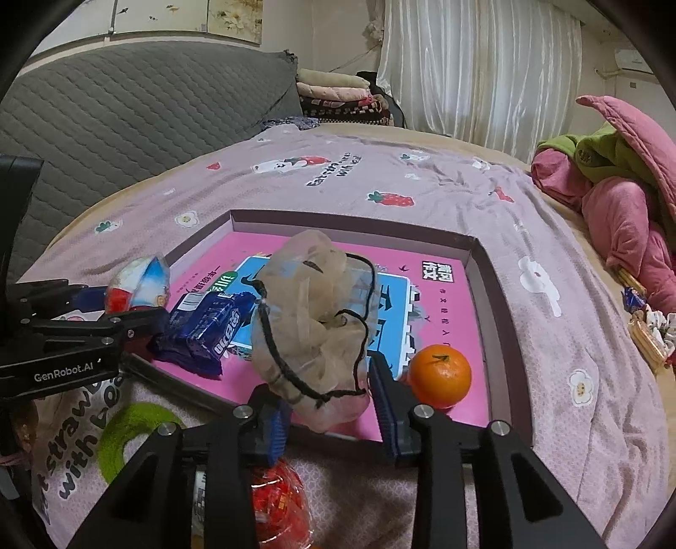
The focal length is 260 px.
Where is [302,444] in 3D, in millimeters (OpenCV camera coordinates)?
(-17, 78, 119)

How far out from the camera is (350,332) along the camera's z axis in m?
0.095

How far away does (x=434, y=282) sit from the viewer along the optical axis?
22.8cm

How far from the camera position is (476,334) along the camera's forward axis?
17.7 cm

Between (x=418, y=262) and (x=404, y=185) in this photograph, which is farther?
(x=404, y=185)

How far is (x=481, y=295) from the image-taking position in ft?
0.670

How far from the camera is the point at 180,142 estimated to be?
2.248 ft

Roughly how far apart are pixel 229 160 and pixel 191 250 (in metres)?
0.462

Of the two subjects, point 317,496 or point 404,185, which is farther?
point 404,185

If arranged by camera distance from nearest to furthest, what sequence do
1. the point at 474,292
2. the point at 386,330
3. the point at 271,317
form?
the point at 271,317 < the point at 386,330 < the point at 474,292

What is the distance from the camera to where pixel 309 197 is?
0.395 metres

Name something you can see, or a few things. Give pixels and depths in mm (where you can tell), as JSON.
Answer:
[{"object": "orange", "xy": [442, 372], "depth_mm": 123}, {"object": "grey padded headboard", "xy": [127, 110]}, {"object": "green ring", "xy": [127, 435]}, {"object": "beige mesh pouch", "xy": [313, 321]}, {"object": "purple tray", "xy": [338, 218], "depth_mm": 280}, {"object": "blue snack pack", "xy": [207, 334], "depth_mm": 148}]

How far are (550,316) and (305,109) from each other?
1944 mm

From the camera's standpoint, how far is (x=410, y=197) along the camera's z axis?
0.408 m

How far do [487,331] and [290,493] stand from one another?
0.568 feet

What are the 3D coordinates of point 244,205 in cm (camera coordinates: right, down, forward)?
(-14.1, -14.1, 36.9)

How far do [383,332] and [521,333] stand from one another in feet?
0.396

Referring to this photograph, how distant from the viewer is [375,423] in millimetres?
130
